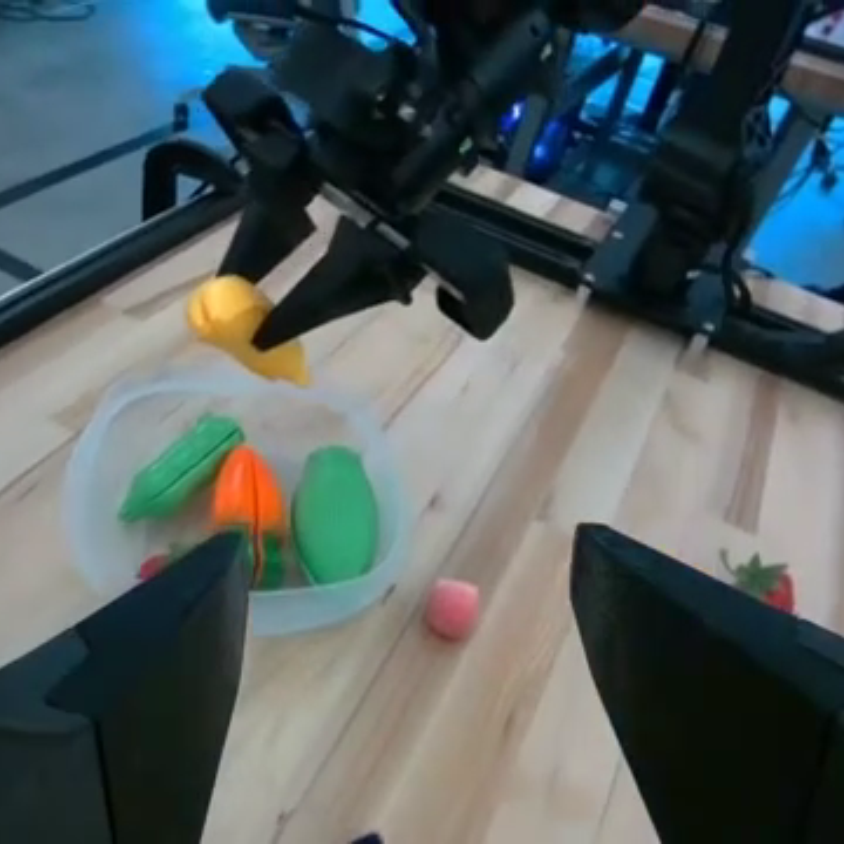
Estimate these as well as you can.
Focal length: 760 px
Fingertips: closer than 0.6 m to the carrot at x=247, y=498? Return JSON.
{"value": true}
